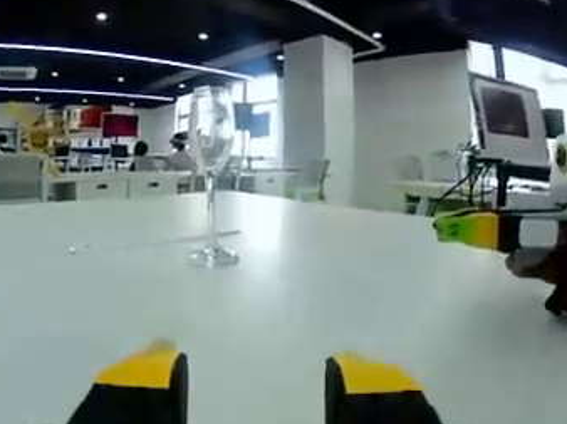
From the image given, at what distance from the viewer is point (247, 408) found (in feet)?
0.569

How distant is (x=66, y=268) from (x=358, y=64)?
5047 mm

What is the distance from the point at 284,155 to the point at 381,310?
413.5cm

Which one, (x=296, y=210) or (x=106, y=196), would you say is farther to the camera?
(x=106, y=196)

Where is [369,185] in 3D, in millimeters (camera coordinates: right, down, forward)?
(1155, -344, 4634)

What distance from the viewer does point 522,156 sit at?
2.612ft

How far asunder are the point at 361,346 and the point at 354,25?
4.236 metres

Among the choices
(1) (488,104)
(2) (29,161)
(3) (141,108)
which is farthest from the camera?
(3) (141,108)

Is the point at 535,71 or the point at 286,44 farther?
the point at 286,44

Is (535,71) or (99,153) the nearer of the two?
(535,71)

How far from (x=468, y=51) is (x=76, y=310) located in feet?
14.972

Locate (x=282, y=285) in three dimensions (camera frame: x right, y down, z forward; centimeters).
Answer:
(0.0, 7.9, 37.3)

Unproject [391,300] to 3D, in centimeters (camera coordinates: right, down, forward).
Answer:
(10.7, 8.7, 33.0)

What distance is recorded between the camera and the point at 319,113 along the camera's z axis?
13.122 feet

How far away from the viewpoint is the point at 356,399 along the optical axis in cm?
8.5

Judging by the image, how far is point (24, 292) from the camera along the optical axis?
0.281 metres

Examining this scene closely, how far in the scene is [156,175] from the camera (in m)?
2.391

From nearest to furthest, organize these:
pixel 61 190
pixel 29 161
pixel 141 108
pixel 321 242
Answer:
pixel 321 242
pixel 29 161
pixel 61 190
pixel 141 108

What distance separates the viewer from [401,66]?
13.960ft

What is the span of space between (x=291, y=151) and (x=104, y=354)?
4.184 m

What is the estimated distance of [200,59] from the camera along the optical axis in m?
4.796

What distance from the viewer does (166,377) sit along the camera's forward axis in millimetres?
88

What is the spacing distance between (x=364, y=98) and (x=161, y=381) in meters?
4.988
